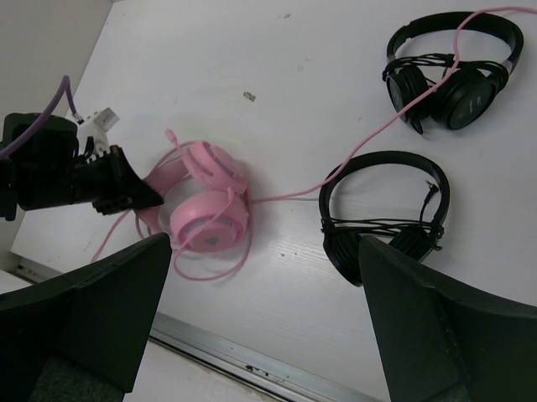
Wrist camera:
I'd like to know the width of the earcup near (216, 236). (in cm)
10
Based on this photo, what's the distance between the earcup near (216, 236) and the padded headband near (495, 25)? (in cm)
45
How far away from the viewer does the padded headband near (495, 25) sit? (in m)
0.41
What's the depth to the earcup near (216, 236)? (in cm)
44
